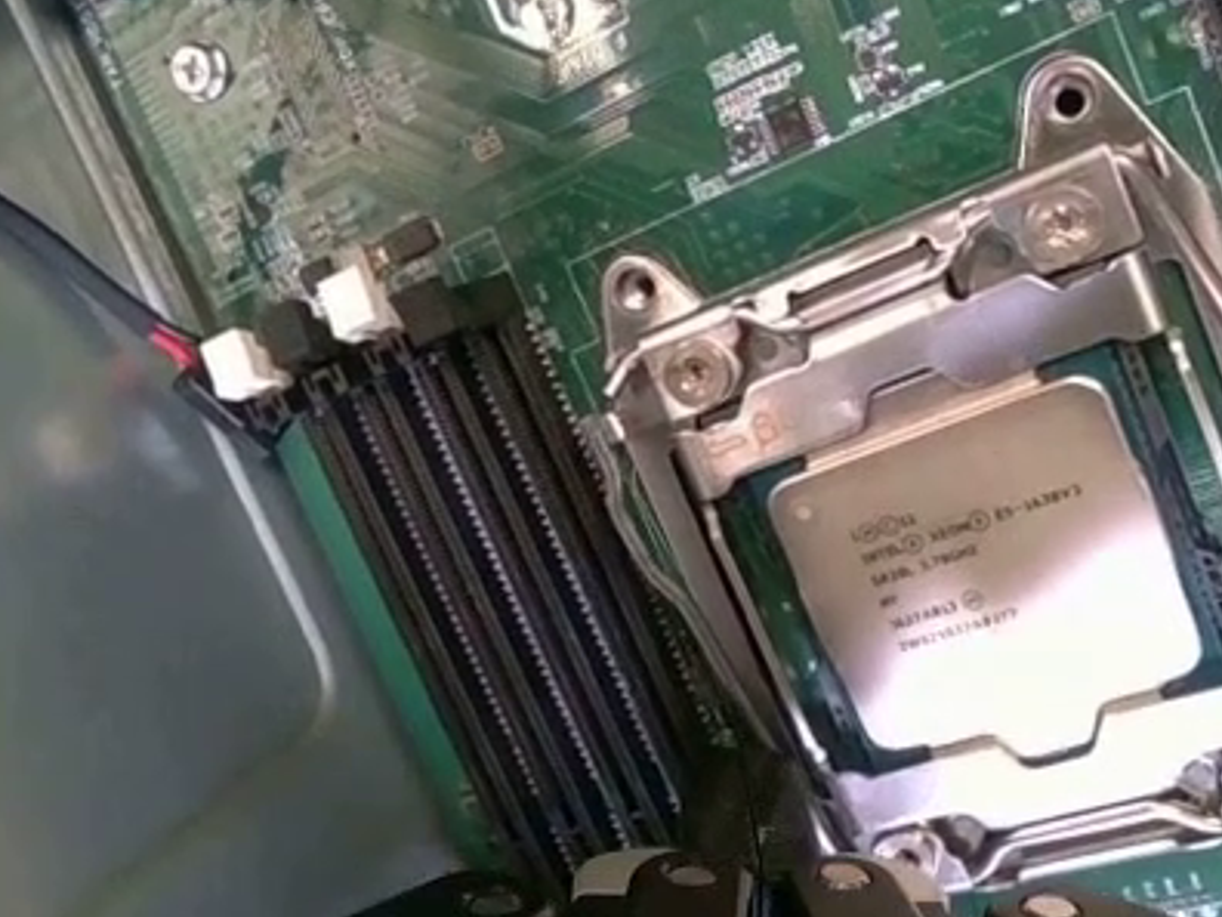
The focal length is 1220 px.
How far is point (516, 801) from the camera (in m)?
0.184
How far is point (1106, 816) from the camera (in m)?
0.152
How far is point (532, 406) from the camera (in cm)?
16.5
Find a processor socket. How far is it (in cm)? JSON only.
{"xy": [989, 532], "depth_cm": 14.5}
